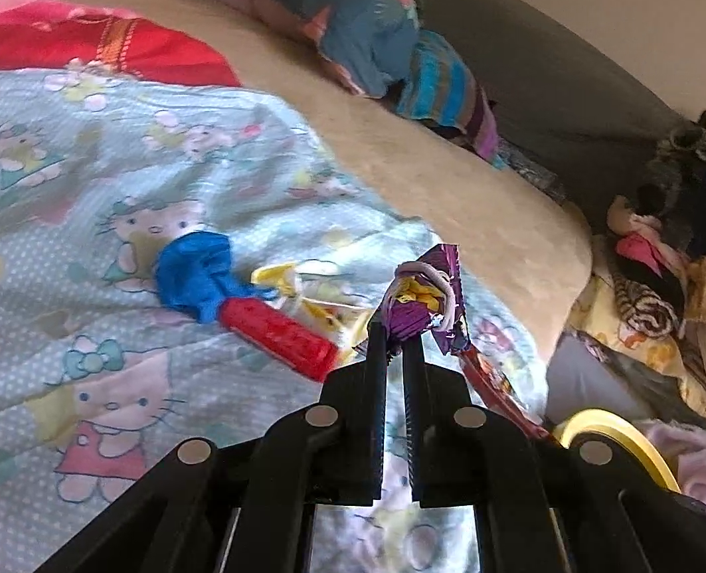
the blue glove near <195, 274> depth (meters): 0.263
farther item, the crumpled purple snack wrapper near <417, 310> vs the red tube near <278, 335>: red tube
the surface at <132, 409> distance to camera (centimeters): 21.5
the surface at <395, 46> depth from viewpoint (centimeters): 97.0
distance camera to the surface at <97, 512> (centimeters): 15.4
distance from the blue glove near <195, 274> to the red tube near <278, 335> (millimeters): 74
